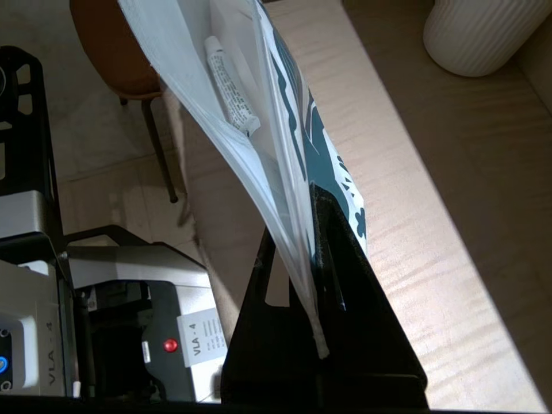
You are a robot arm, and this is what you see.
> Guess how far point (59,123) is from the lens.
1.306m.
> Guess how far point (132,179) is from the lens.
1.213m.
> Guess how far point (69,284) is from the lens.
0.447m.
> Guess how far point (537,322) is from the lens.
0.296m.
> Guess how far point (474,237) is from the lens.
0.320m.
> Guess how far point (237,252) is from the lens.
0.309m.
